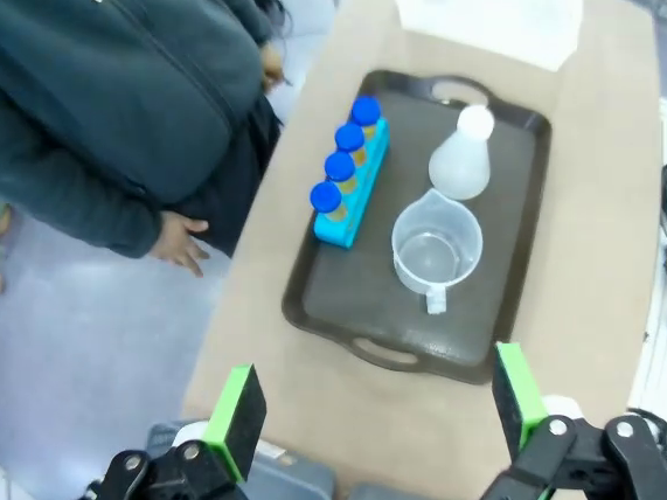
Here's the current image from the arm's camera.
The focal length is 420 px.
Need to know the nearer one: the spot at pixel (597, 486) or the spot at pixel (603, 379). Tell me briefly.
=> The closer one is the spot at pixel (597, 486).
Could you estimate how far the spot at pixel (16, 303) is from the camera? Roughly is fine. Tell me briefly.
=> The depth is 1.68 m.
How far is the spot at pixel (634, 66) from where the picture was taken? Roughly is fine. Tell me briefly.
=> Its depth is about 0.57 m.
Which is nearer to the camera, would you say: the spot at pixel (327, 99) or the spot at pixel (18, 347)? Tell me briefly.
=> The spot at pixel (327, 99) is nearer.
